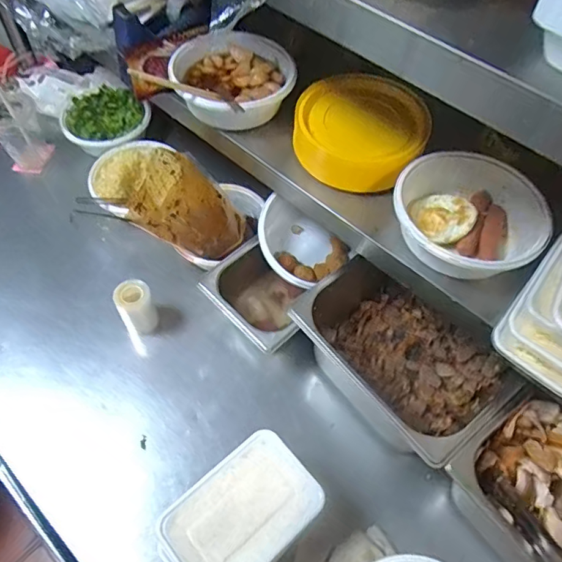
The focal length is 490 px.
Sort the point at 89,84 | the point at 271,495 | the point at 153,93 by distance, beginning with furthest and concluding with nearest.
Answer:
1. the point at 89,84
2. the point at 153,93
3. the point at 271,495

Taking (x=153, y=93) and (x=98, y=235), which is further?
(x=98, y=235)

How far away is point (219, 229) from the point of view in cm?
81.5

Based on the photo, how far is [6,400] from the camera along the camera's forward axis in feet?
2.353

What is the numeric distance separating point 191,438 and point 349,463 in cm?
22.5

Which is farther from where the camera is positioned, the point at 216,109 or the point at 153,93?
the point at 153,93

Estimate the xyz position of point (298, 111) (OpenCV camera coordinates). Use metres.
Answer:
(0.023, -0.225, 0.647)

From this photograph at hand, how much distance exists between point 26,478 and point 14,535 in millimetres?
847

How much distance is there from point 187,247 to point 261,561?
45.8 cm

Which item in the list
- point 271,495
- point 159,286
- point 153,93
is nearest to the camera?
point 271,495

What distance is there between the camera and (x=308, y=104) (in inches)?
25.51

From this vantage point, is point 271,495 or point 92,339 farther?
point 92,339

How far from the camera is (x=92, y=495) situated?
2.117 ft

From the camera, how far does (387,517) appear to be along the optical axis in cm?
65.2

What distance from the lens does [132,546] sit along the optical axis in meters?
0.625

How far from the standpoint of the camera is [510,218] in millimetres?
598

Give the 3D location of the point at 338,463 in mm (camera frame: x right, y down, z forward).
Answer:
(81, 254, 680)

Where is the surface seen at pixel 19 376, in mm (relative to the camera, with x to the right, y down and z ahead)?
(-392, 143, 734)

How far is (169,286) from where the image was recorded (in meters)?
0.836

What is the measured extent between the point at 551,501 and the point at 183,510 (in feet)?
1.450

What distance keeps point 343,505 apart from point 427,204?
16.08 inches

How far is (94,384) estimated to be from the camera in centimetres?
73.3

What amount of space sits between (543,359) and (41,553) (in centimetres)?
134.0
